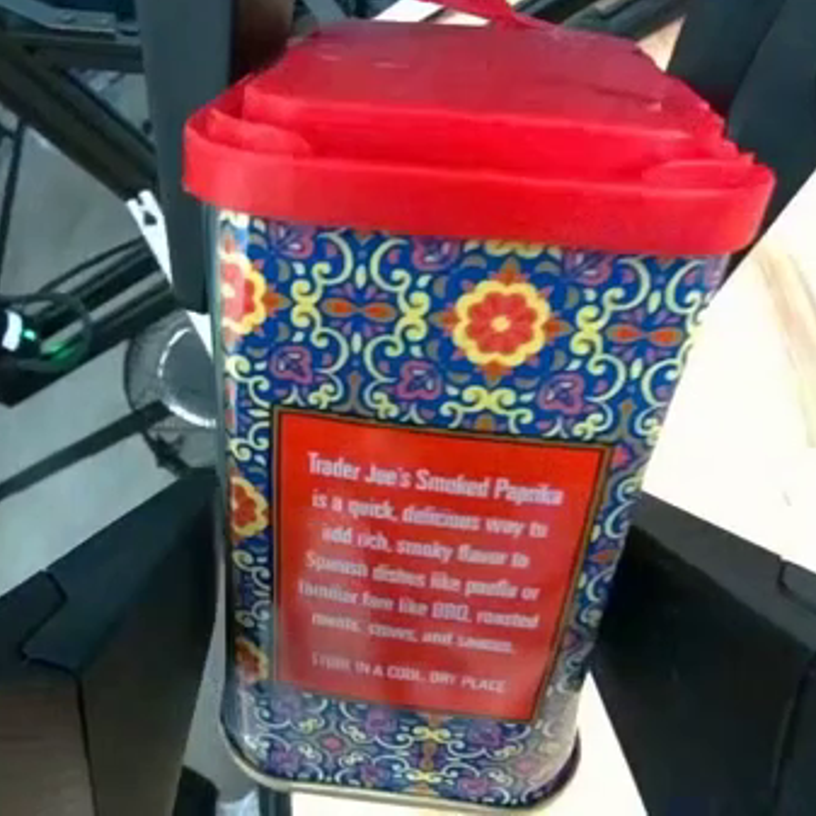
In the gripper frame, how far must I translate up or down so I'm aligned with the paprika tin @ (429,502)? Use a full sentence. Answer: In the eye-in-hand camera, the up/down gap between the gripper's aim and the paprika tin @ (429,502) is 0.019 m up.
